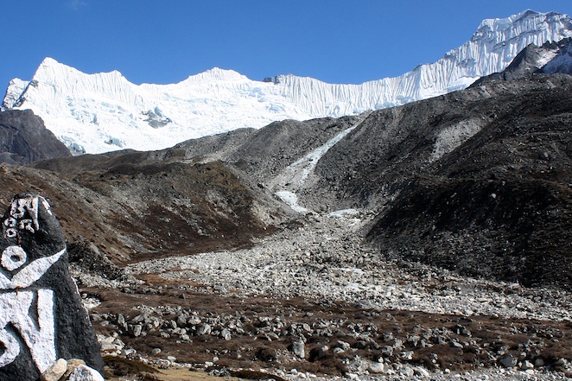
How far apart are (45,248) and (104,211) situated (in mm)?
58893

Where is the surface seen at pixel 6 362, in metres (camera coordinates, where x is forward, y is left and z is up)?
(6.65, 3.54, -2.19)

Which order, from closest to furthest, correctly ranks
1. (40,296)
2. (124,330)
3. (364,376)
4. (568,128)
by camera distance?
1. (40,296)
2. (364,376)
3. (124,330)
4. (568,128)

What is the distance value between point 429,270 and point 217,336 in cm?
2540

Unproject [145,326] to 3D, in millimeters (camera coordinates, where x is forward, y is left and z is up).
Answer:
(23328, 6105, -5893)

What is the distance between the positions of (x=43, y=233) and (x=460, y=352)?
716 inches

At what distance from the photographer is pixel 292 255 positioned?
52.5 m

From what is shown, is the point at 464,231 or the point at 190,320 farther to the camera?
the point at 464,231

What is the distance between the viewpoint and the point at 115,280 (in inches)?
1471

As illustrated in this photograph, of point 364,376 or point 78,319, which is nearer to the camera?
point 78,319

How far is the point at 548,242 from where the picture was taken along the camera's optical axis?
136 ft

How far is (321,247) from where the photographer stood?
187ft

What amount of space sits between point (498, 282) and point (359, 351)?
70.1 ft

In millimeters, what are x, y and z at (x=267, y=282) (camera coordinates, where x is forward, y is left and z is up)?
(40330, 1434, -6724)

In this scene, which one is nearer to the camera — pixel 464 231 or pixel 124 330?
pixel 124 330

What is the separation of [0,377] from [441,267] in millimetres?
41639

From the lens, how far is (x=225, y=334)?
2271 cm

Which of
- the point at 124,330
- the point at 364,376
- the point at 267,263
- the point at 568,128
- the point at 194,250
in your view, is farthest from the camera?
the point at 568,128

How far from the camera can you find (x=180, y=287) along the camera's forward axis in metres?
36.2

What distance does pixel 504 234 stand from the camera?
45727mm

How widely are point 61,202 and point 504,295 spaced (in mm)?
43903

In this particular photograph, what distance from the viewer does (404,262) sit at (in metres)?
48.2

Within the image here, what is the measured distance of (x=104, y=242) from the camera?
5264 centimetres
